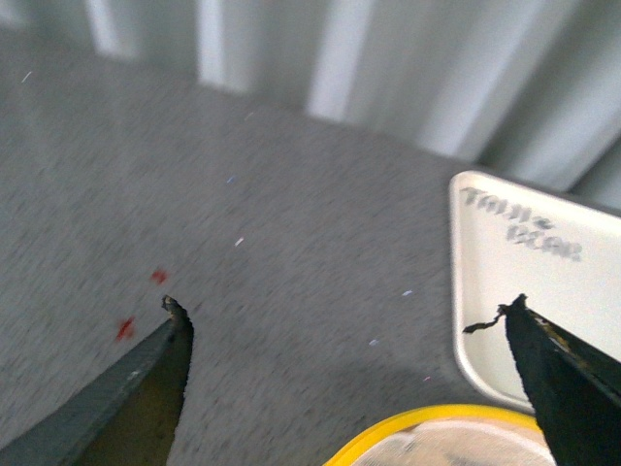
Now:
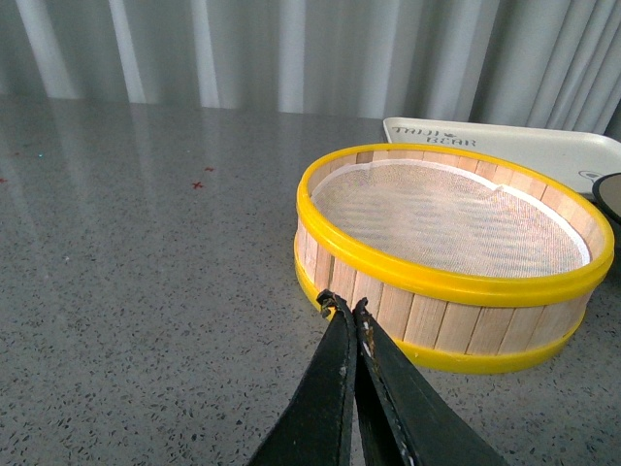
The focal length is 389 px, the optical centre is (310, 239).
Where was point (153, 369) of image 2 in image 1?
out of view
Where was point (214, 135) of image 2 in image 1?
[196, 158]
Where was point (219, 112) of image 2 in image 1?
[224, 96]
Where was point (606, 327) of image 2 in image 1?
out of view
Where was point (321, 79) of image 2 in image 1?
[379, 81]
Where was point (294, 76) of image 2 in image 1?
[339, 70]
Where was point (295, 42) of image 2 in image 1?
[352, 21]
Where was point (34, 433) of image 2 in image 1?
out of view
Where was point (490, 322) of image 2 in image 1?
out of view
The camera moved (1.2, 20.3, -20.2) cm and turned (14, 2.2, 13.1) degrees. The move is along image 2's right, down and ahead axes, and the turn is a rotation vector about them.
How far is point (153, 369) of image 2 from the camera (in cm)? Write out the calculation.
In image 1: out of view, so can't triangulate
Depth by eye ~ 21.8 cm
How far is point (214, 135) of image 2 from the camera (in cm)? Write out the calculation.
In image 1: (196, 158)
Lens distortion: small
Without the rotation = (196, 158) rotated by (-14, -2.2, -13.1) degrees = (177, 283)
Disparity in y = 283 - 135 = 148 px
Pixels from centre = 283 - 239 = 44 px
Depth = (focal length * move down - pixels from centre * move ahead) / disparity = (389 * 20.3 - 44 * (-20.2)) / 148 = (7896.7 - (-888.8)) / 148 = 8785.5 / 148 = 59.4 cm
